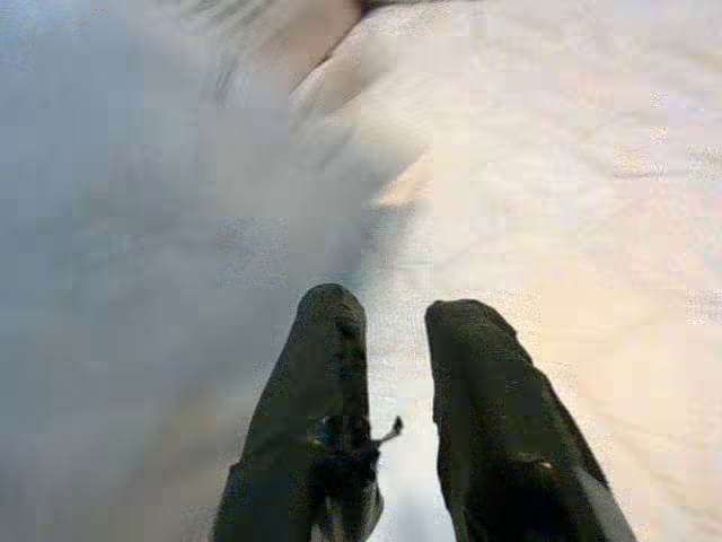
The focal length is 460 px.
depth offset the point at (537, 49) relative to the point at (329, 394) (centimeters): 54.4
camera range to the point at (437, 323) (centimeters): 8.7
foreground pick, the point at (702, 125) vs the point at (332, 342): point at (332, 342)
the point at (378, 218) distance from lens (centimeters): 39.8
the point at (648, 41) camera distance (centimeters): 56.0
